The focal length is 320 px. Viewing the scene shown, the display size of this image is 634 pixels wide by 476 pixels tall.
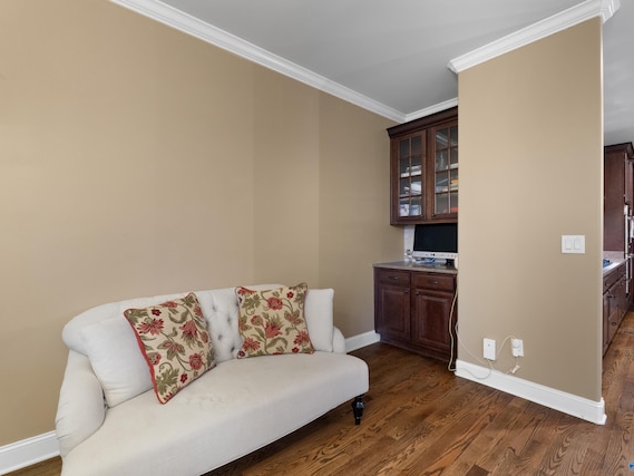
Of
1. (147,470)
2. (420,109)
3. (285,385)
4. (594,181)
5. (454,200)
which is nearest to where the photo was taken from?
(147,470)

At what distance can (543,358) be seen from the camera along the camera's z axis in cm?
224

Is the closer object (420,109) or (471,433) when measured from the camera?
(471,433)

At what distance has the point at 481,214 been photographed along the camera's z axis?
8.38 feet

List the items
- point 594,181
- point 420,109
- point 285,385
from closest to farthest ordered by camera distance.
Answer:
point 285,385 < point 594,181 < point 420,109

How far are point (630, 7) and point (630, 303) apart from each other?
4769 mm

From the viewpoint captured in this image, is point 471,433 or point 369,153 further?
point 369,153

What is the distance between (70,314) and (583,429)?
311 centimetres

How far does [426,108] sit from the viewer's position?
3.61m

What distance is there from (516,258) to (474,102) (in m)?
1.30

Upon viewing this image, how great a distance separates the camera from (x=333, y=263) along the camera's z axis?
3.15 metres

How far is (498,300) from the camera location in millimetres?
2455

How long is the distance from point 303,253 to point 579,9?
2569 millimetres

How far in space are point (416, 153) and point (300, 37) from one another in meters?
1.71

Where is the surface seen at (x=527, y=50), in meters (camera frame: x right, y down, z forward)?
(1.53, -1.36, 2.29)

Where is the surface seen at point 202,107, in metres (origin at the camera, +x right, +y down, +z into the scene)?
(-0.83, -0.94, 2.30)

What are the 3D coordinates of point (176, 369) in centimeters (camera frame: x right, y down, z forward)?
(-69, 65, 158)

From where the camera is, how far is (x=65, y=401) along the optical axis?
1300mm

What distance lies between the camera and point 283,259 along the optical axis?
278 centimetres

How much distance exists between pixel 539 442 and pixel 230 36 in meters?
3.34

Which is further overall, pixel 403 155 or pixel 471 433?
pixel 403 155

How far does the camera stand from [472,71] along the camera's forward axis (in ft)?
8.50

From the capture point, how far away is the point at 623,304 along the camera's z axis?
13.0 ft
